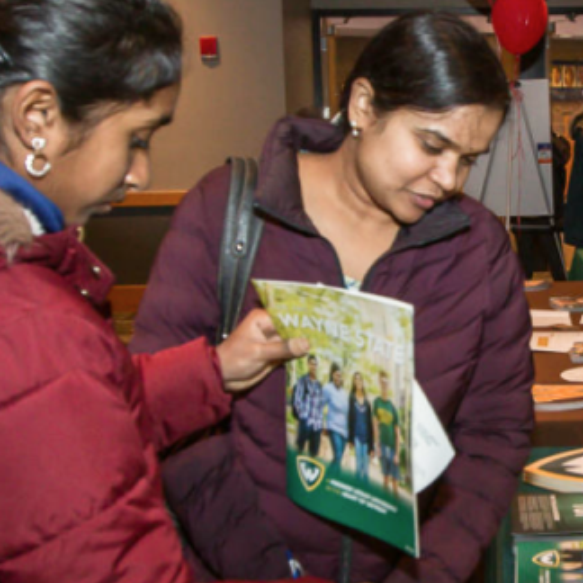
Query: what's the gap in depth from the green and white brochure at (348, 405) to the maroon coat sleeve at (477, 443)
A) 0.30 metres
B) 0.63 metres
Result: A) 0.30 metres
Query: I'm trying to tell which is farther from the camera, pixel (128, 125) or pixel (427, 69).
A) pixel (128, 125)
B) pixel (427, 69)
Result: B) pixel (427, 69)
Query: For this image, determine the depth of pixel (54, 569).
A) 0.71 metres
B) 1.44 metres
Result: B) 1.44 metres
Query: If you stretched a string from pixel (128, 125) straight to the green and white brochure at (348, 405), how long would it be?
A) 0.63 metres
B) 0.41 metres
C) 0.96 metres
Result: B) 0.41 metres
Query: What's the z-distance of pixel (132, 501) from the camera?
A) 0.23 metres
B) 0.79 metres
C) 1.46 metres
D) 0.43 metres
Result: C) 1.46 metres
Query: How far from pixel (132, 501) is the maroon coat sleeve at (477, 443)?
A) 0.51 metres
B) 0.74 metres
Result: B) 0.74 metres
